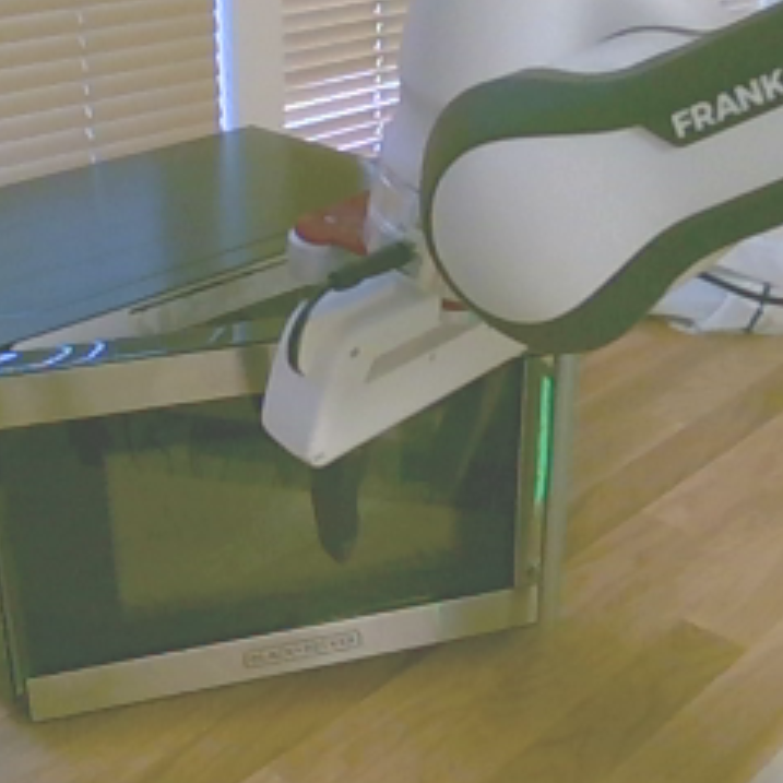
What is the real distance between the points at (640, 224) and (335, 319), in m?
0.18
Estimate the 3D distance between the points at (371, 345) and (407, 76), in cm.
11.7
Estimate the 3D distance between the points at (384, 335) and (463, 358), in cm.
8.1
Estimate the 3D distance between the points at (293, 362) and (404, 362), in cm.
5.9
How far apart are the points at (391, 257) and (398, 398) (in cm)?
7.6
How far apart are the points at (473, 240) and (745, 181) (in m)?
0.09
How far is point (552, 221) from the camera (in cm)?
42.4
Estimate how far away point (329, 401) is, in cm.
57.5
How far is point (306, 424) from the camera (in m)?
0.58
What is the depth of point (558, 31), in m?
0.51
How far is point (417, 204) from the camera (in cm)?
56.7
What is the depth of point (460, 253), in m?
0.45
